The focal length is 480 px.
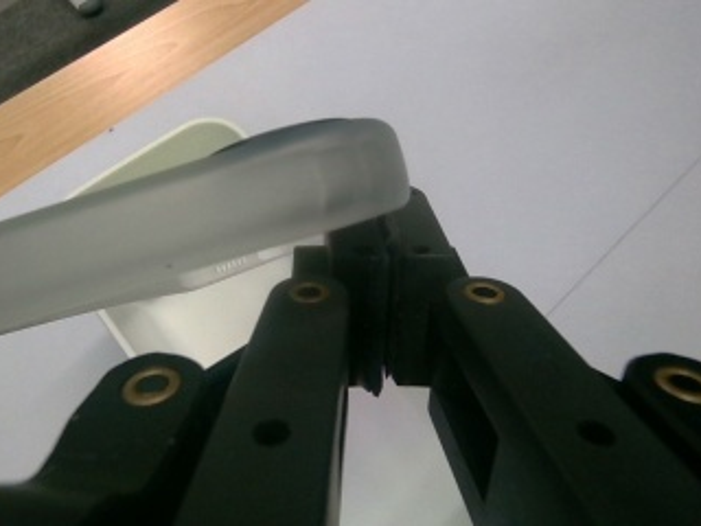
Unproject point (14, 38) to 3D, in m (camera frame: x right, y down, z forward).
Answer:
(-0.865, -0.578, 1.189)

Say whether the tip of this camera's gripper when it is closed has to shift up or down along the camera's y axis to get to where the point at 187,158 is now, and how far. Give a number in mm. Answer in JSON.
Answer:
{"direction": "up", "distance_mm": 47}

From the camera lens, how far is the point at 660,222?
31.5 centimetres

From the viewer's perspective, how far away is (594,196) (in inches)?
12.69

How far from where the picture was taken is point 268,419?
0.185 ft

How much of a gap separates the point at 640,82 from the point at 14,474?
484 mm

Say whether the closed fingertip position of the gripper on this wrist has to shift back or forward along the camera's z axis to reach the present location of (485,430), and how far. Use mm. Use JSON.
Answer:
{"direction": "back", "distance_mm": 37}

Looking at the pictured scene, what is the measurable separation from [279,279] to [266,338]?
22.4cm

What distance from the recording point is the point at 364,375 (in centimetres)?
9.3

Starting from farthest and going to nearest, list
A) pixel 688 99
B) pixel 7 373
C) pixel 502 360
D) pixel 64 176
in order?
pixel 688 99 → pixel 64 176 → pixel 7 373 → pixel 502 360

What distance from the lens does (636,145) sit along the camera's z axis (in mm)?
338

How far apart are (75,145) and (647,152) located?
1.358 ft

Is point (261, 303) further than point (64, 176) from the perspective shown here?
No

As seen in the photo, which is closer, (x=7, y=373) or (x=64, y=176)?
(x=7, y=373)

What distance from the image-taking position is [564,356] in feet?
0.222

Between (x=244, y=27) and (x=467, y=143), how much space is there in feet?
0.718

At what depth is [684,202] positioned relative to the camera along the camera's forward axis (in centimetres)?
32.1

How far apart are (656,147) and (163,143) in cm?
32.5

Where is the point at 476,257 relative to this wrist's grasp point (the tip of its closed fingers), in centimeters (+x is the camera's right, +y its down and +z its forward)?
(7.8, 0.1, 19.6)

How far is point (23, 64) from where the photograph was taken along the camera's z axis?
115.7 centimetres

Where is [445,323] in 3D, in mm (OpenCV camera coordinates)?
(16, 10, 81)

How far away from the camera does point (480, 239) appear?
309mm

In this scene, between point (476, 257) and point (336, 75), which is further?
point (336, 75)

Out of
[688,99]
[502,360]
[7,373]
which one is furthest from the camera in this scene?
[688,99]

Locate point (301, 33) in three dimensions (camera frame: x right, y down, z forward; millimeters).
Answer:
(-39, -181, 374)

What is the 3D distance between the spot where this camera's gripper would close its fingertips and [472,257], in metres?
0.210

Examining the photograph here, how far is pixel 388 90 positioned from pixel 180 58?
0.579ft
